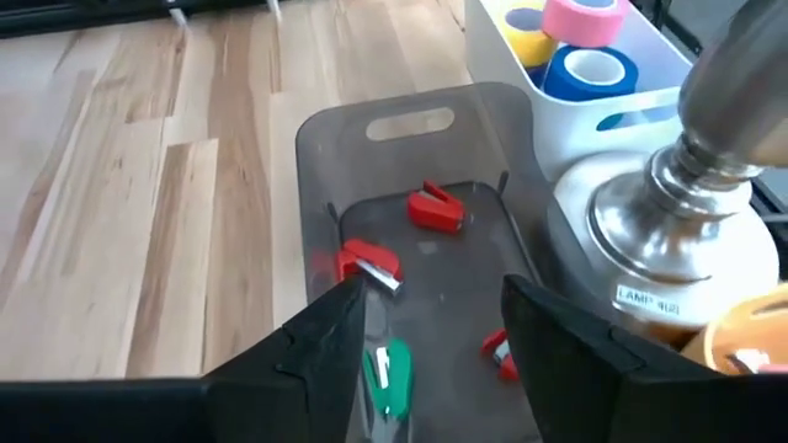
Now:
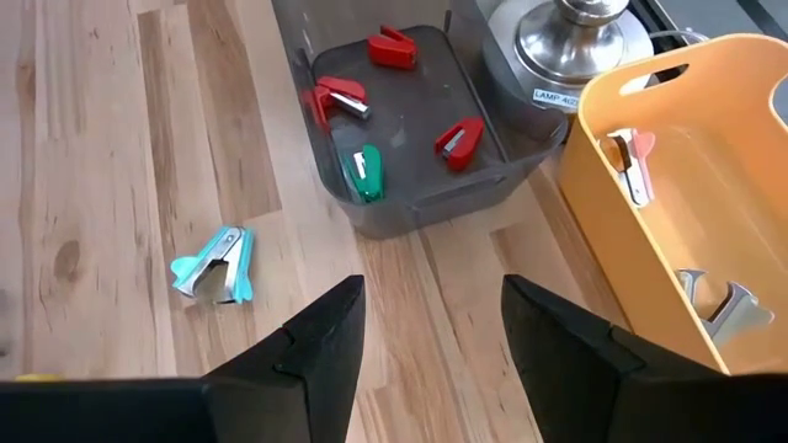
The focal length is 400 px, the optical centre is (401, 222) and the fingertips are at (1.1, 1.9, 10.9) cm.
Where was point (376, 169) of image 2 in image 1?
[403, 377]
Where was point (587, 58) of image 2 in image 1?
[685, 255]
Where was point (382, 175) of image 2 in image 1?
[410, 385]
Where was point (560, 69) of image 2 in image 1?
[645, 260]
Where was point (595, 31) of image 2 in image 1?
[697, 226]
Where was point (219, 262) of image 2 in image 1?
out of view
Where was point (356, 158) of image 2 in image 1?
[378, 355]
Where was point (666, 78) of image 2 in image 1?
out of view
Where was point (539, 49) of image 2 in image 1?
[618, 230]
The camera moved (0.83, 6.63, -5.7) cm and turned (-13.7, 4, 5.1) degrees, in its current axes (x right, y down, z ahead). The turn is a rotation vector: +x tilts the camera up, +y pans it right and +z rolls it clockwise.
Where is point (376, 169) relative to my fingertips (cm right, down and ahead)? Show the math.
In image 1: (403, 377)
Lens distortion: small
Corrected for the turn = (403, 377) rotated by (13.7, -4, -5.1) degrees = (385, 275)
Parallax in y = 275 − 169 = 106 px
Pixels from centre = 275 − 222 = 53 px
Depth = (focal length × move down − pixels from centre × move ahead) / parallax = (400 × 6.63 − 53 × (-5.7)) / 106 = (2652 − (-302.1)) / 106 = 2954.1 / 106 = 27.9 cm
Right of the camera = (x − centre x) × depth / focal length = (376 − 401) × 27.9 / 400 = -1.7 cm
Down from the camera = (y − centre y) × depth / focal length = (169 − 222) × 27.9 / 400 = -3.7 cm
From the fingertips = (right, down, depth) − fingertips = (-1.7, -3.7, 27.9) − (1.1, 1.9, 10.9) = (-2.8, -5.6, 17.0) cm
If I closed now, would that point be between the fingertips? no
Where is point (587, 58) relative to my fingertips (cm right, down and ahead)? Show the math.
In image 1: (685, 255)
Lens distortion: small
Corrected for the turn = (685, 255) rotated by (13.7, -4, -5.1) degrees = (647, 136)
Parallax in y = 136 − 58 = 78 px
Pixels from centre = 136 − 222 = -86 px
Depth = (focal length × move down − pixels from centre × move ahead) / parallax = (400 × 6.63 − (-86) × (-5.7)) / 78 = (2652 − 490.2) / 78 = 2161.8 / 78 = 27.7 cm
Right of the camera ≈ 13.0 cm
Down from the camera ≈ -11.5 cm
From the fingertips = (right, down, depth) − fingertips = (13.0, -11.5, 27.7) − (1.1, 1.9, 10.9) = (11.9, -13.4, 16.8) cm
If I closed now, would that point be between the fingertips? no
